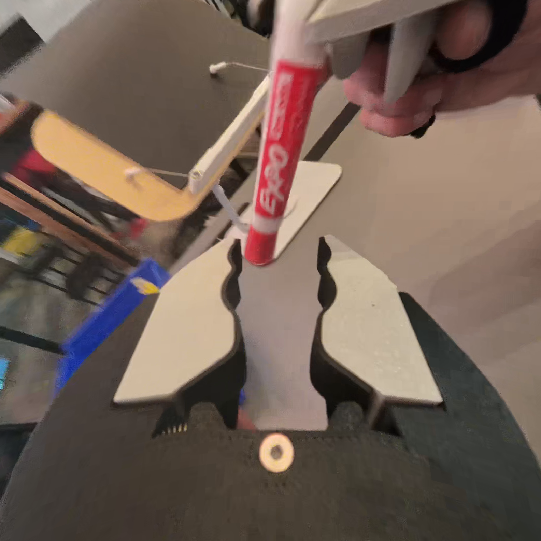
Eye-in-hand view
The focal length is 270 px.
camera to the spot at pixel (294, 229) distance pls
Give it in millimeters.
457 millimeters
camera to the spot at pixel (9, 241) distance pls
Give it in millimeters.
3376 millimeters
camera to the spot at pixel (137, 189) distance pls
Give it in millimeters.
356 millimeters
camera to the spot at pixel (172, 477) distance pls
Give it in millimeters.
48 millimeters
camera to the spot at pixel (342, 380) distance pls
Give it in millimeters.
67 millimeters
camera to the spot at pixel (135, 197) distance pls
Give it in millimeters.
355 millimeters
